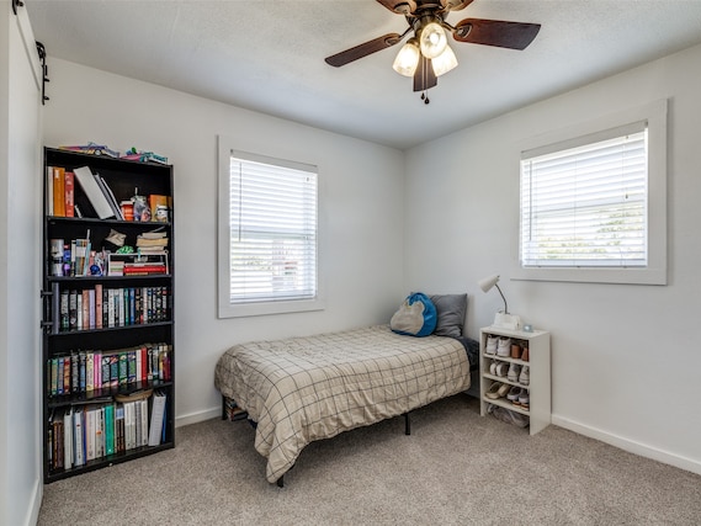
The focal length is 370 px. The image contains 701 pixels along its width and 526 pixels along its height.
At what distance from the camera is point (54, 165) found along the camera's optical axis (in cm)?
232

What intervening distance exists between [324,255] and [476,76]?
1929 millimetres

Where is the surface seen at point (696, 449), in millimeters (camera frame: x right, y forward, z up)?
(2029, 2175, -1089)

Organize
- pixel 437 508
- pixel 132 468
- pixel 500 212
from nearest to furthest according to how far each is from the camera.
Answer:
1. pixel 437 508
2. pixel 132 468
3. pixel 500 212

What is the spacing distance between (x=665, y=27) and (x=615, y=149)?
740 mm

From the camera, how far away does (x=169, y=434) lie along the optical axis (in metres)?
2.47

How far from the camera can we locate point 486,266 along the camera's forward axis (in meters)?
3.31

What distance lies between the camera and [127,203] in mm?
2392

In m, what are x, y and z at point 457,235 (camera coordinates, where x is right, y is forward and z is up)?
(1.03, 3.57, 0.26)

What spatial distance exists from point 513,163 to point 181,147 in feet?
8.68

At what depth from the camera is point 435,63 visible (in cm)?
182

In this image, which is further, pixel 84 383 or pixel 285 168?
pixel 285 168

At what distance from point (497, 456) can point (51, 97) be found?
362cm

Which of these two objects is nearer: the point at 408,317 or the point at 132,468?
the point at 132,468

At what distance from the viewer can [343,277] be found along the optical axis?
12.2 feet

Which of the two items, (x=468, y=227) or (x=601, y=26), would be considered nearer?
(x=601, y=26)

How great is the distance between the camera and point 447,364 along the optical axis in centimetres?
290

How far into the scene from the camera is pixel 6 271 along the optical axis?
125cm

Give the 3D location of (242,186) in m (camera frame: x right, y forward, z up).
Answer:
(-0.90, 3.09, 0.63)

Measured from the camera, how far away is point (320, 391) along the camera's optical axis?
2.22m

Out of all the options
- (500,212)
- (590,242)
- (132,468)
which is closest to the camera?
(132,468)

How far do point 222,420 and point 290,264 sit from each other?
138cm
